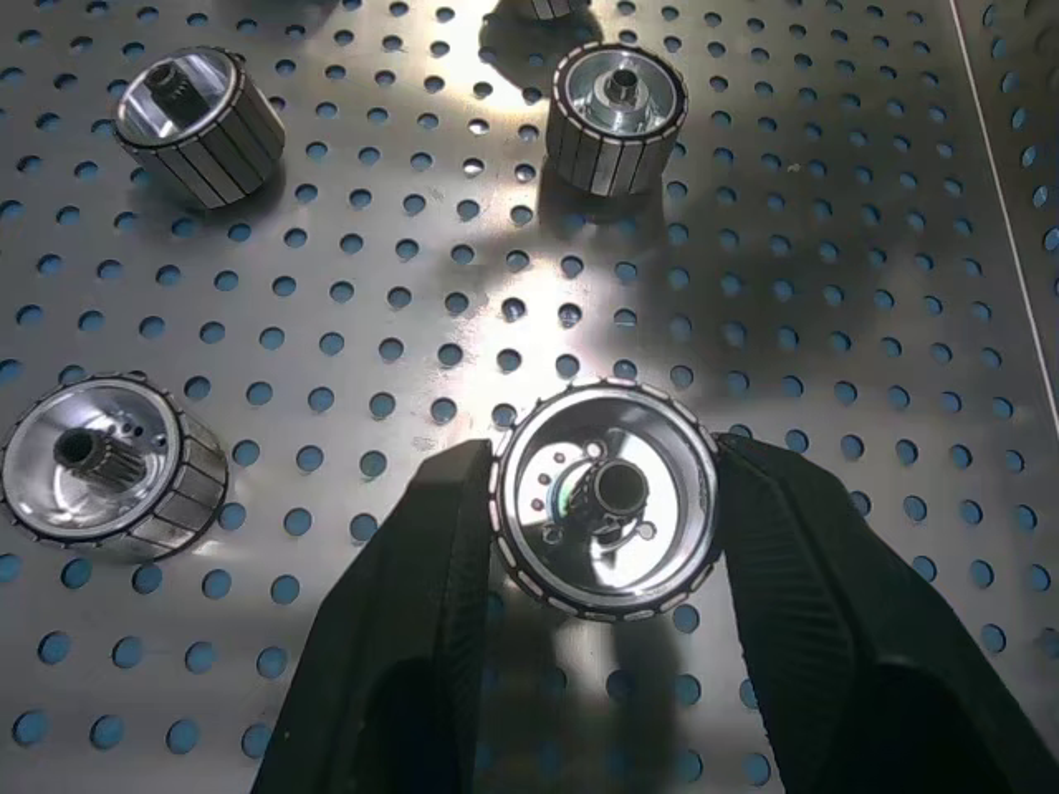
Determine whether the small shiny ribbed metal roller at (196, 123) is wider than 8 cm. no
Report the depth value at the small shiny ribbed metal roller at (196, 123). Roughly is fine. It's 15 cm away.
